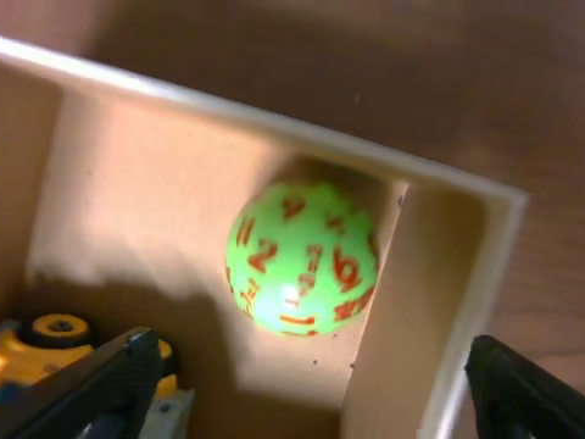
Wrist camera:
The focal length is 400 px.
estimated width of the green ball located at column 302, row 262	2.4 in
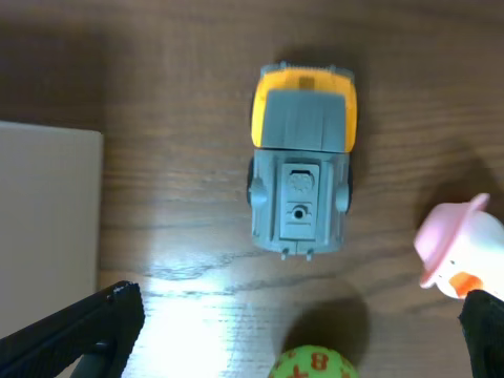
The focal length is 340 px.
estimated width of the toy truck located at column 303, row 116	1.9 in
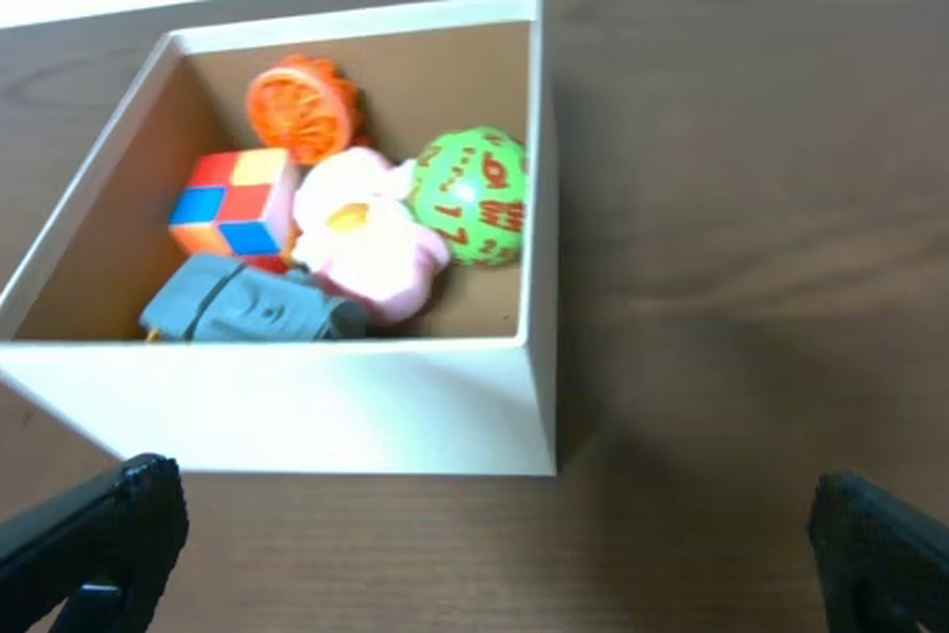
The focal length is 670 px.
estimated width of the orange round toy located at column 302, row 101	2.1 in
